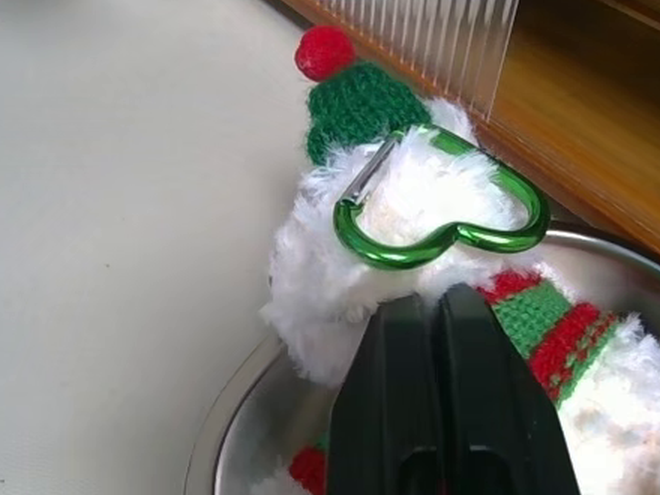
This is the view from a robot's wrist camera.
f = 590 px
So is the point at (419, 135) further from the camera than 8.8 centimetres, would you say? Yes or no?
yes
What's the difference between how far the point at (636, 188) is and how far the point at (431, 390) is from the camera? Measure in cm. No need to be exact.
approx. 16 centimetres
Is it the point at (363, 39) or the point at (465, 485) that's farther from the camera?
the point at (363, 39)
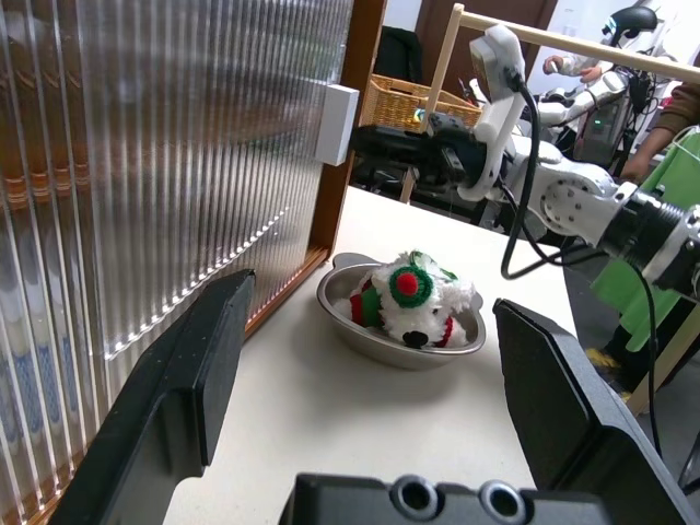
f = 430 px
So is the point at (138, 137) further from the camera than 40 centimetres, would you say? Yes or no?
no
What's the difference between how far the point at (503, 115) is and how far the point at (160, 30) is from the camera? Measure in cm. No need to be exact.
approx. 18 centimetres
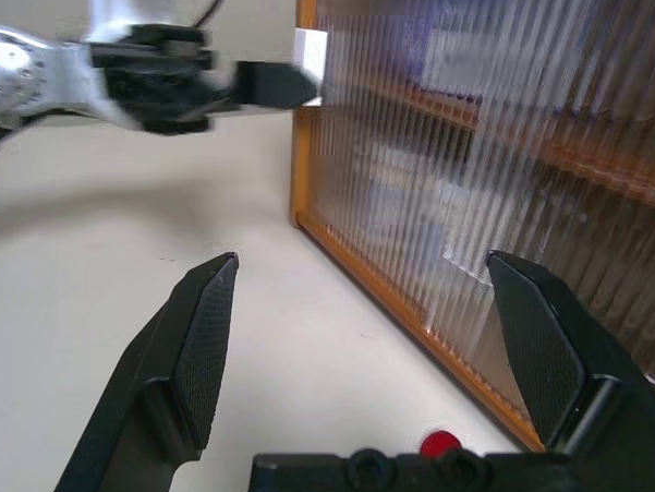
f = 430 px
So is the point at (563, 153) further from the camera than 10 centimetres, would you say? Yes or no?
yes
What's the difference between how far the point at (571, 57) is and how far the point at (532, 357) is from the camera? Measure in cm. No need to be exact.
approx. 9 centimetres
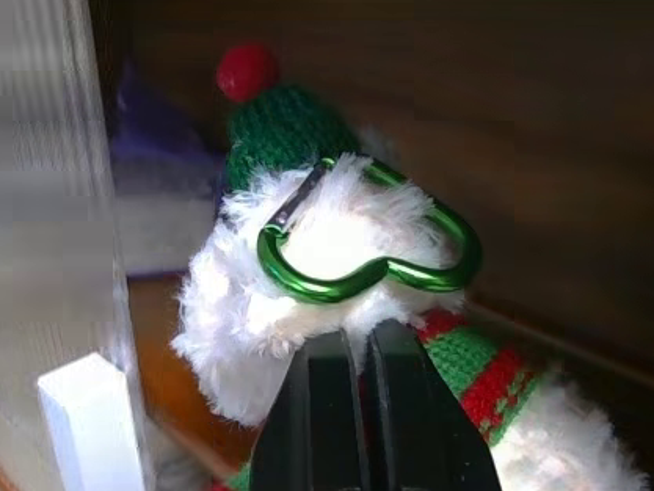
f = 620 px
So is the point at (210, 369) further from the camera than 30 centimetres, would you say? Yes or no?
no
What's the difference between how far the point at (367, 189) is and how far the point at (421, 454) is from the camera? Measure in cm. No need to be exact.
approx. 5 centimetres
